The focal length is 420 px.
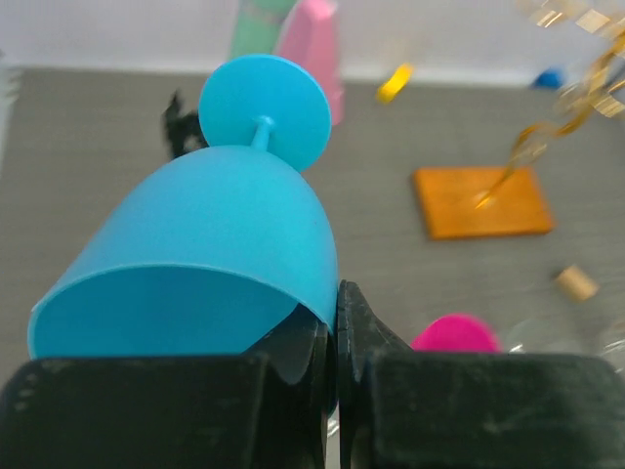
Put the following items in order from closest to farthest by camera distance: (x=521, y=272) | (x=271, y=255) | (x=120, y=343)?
(x=271, y=255) < (x=120, y=343) < (x=521, y=272)

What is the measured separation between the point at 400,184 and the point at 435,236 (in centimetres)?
10.5

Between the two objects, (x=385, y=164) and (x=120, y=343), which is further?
(x=385, y=164)

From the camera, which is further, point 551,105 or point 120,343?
point 551,105

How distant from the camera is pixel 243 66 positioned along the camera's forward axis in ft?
0.70

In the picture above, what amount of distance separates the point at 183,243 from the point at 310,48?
50.4cm

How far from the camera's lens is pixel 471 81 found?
793 mm

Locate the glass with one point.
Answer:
(209, 244)

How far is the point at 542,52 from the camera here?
0.79 m

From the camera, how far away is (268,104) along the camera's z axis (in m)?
0.22

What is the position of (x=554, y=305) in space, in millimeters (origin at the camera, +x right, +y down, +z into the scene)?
(360, 105, 602)

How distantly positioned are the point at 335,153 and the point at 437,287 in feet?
0.85

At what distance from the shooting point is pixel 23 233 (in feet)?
1.78

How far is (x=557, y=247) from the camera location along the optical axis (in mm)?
649

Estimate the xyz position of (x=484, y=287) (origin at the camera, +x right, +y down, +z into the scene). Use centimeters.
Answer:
(25.2, 7.8, 59.9)

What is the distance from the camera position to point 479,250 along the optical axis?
24.64 inches

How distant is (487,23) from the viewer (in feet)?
2.35

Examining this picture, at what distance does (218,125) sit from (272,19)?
4.47 inches
